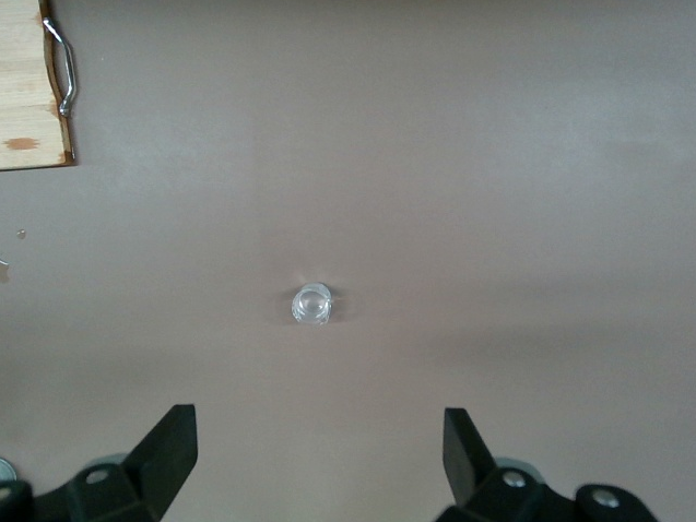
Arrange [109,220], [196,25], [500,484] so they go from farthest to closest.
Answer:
[109,220] > [196,25] > [500,484]

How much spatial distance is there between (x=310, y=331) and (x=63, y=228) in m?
0.36

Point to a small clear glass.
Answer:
(313, 304)

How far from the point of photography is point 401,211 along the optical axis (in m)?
0.57

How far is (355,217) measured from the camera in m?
0.57

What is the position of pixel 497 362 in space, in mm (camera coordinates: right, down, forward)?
(215, 145, 602)

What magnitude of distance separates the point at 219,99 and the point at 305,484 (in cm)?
56.2

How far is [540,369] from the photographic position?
603mm

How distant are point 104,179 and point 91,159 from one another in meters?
0.03

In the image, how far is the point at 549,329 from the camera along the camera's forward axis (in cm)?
59.4

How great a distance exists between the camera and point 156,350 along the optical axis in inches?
23.69

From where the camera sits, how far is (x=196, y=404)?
2.015 ft

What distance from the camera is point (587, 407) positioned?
0.61 meters

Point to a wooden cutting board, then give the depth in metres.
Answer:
(26, 97), 0.533 metres

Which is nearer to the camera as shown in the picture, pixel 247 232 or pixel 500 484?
pixel 500 484

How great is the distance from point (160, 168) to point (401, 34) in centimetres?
36.0

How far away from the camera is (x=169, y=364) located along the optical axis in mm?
605

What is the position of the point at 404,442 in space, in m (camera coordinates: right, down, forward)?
(0.084, 0.270, 0.622)

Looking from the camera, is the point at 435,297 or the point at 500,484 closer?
the point at 500,484
